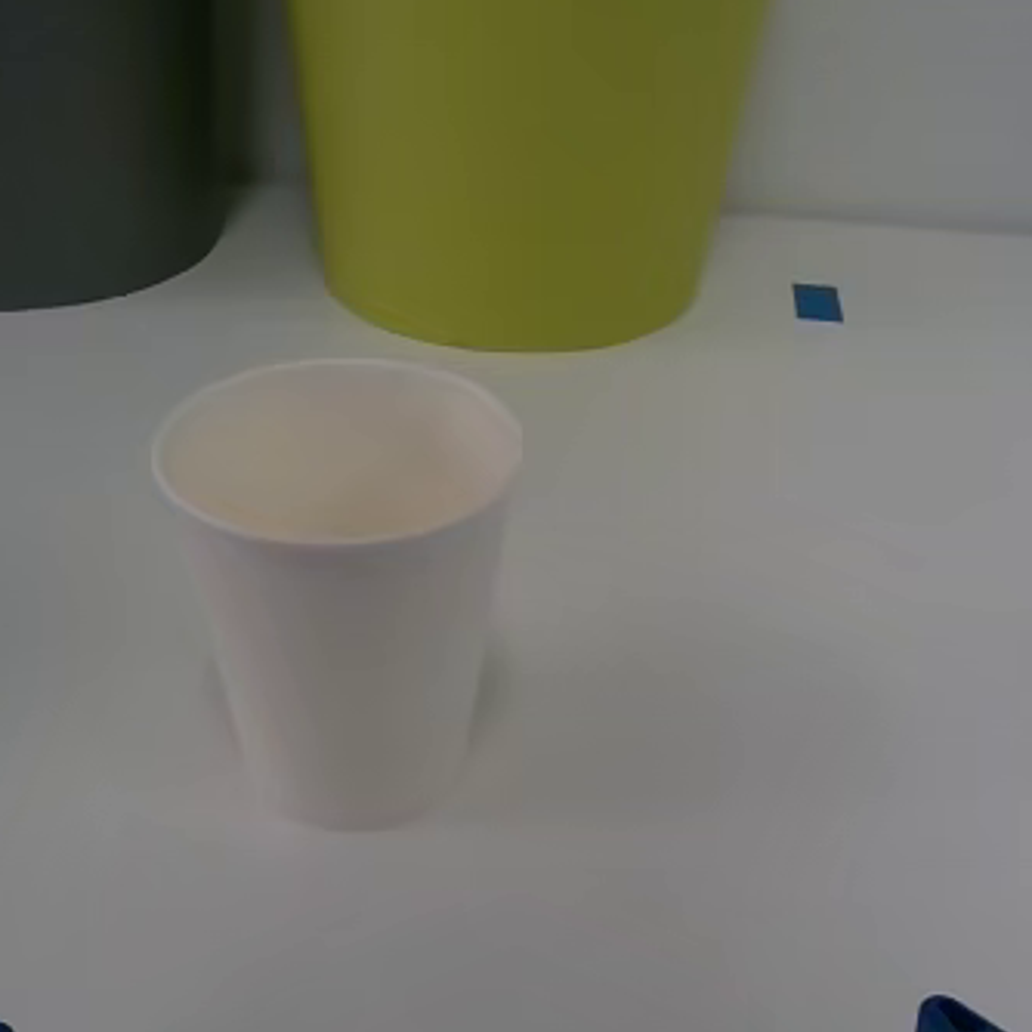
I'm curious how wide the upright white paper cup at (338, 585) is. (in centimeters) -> About 6.1cm, judging by the image.
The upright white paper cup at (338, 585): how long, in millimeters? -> 98mm or so.
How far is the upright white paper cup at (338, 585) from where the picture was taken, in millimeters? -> The depth is 212mm.
